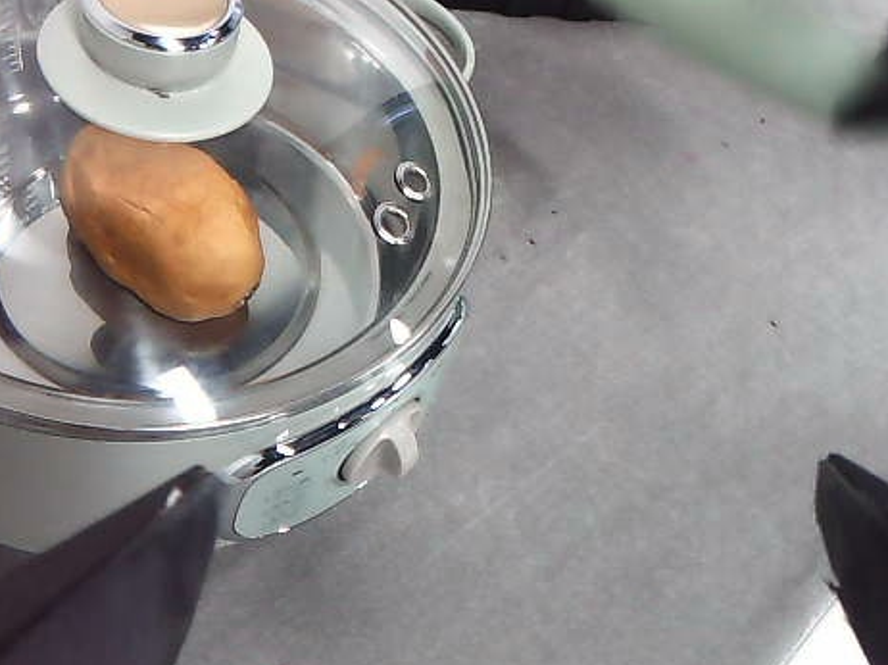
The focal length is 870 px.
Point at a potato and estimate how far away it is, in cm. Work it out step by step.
Pixel: (156, 212)
Edge pixels: (117, 279), (206, 156)
Size in the image = sqrt((206 - 117)**2 + (279 - 156)**2) = 152 px
True size ~ 6.2 cm
Depth = focal length * true size / size in the image = 870 * 6.2 / 152 = 35.5 cm
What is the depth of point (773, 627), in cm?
44.2
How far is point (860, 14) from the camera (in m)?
0.819
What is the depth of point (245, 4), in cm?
39.4
